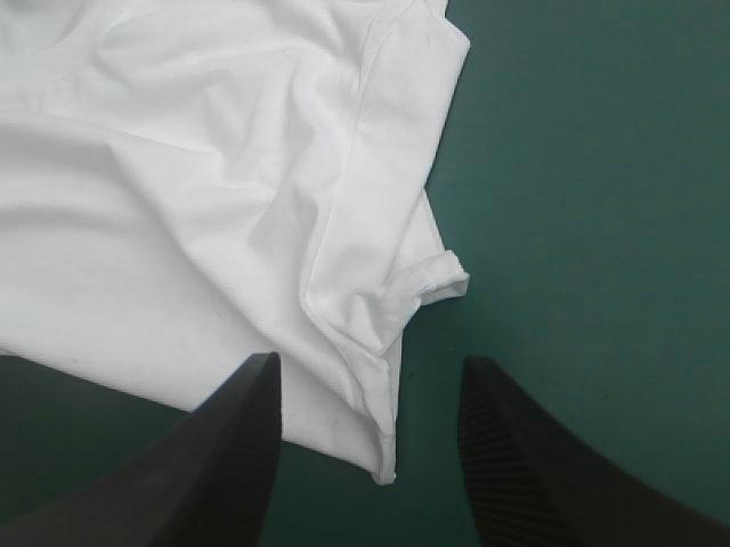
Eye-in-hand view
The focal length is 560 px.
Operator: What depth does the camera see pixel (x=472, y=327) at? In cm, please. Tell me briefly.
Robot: Relative to the camera, pixel (x=472, y=327) sits at a depth of 30.7 centimetres.
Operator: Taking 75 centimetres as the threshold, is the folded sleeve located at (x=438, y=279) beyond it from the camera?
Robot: No.
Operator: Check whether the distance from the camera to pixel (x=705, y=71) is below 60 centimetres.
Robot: Yes.
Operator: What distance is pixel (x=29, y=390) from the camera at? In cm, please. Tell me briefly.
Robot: Pixel (x=29, y=390) is at a depth of 34.3 centimetres.
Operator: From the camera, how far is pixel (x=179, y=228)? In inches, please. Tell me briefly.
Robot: The depth of pixel (x=179, y=228) is 12.9 inches.
